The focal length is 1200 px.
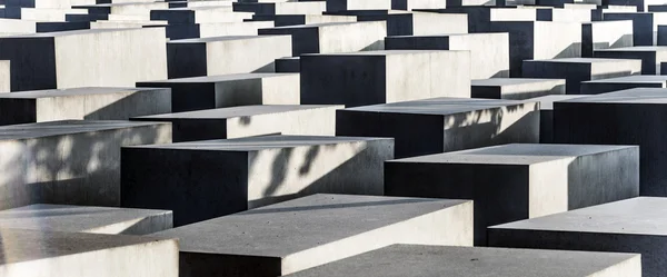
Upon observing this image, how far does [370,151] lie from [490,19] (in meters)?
11.4

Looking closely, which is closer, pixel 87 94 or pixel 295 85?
pixel 87 94

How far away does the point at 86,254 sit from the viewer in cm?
444

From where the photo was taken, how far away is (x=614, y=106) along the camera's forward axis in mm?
9797

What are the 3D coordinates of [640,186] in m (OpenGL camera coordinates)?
(2.46, -0.38, -9.59)

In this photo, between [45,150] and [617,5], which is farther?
[617,5]

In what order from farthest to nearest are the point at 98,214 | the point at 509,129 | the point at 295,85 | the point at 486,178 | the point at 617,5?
the point at 617,5, the point at 295,85, the point at 509,129, the point at 486,178, the point at 98,214

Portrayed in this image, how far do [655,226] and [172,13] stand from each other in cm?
1640

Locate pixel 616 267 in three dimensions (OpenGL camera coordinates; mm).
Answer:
(1106, -504, -4684)

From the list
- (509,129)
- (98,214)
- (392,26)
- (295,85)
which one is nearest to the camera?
(98,214)

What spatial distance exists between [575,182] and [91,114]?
15.5 feet

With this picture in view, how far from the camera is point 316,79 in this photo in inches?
504

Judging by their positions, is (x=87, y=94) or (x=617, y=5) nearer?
(x=87, y=94)

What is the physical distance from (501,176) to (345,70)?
5080 millimetres

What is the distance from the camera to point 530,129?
11.1m

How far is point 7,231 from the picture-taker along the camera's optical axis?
5008mm

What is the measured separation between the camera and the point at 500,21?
58.5 feet

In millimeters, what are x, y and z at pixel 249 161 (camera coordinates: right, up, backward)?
(-529, -147, -7551)

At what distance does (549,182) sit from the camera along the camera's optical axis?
782 centimetres

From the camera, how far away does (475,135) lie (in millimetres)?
10188

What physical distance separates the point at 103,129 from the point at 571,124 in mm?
3951

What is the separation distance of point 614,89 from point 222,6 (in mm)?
12933

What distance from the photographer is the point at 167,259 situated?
4.89 meters
